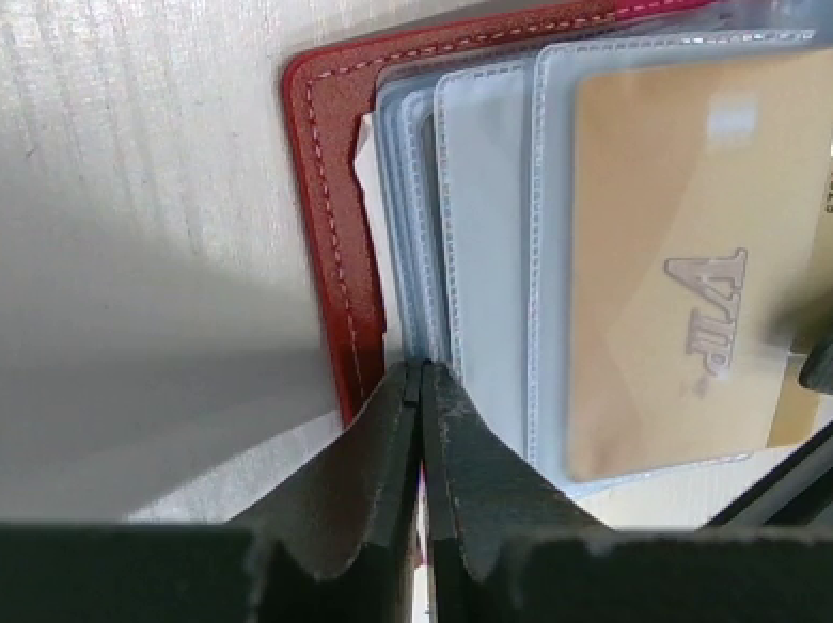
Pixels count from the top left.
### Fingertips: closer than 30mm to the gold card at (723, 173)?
No

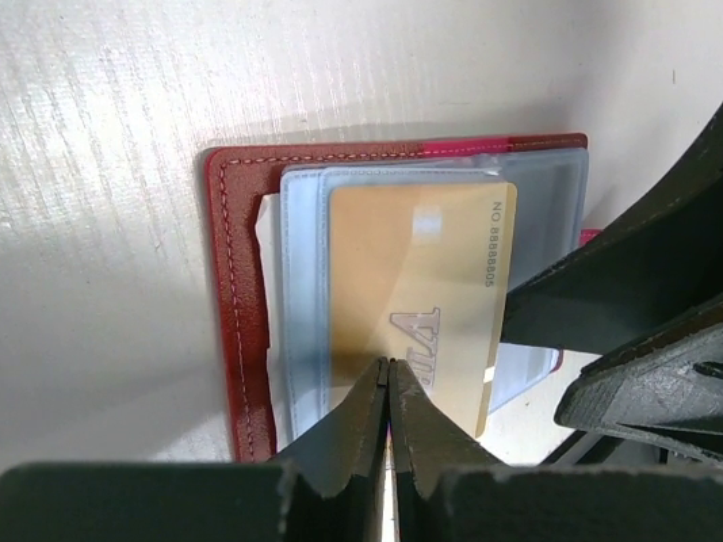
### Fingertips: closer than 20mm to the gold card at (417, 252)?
No

